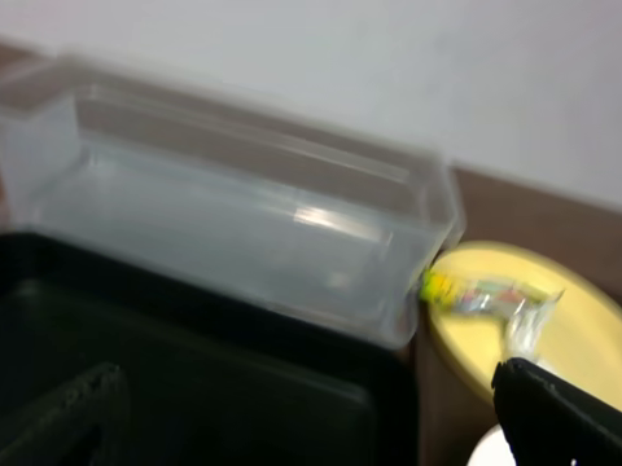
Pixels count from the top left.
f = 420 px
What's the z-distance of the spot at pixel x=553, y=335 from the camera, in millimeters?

349 millimeters.

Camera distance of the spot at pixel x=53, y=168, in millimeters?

276 millimeters.

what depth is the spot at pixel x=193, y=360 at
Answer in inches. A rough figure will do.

10 inches.

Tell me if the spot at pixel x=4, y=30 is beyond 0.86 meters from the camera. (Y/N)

N.

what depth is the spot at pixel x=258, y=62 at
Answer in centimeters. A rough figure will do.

55 centimeters.

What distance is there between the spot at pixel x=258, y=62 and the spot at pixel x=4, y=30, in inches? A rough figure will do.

14 inches.

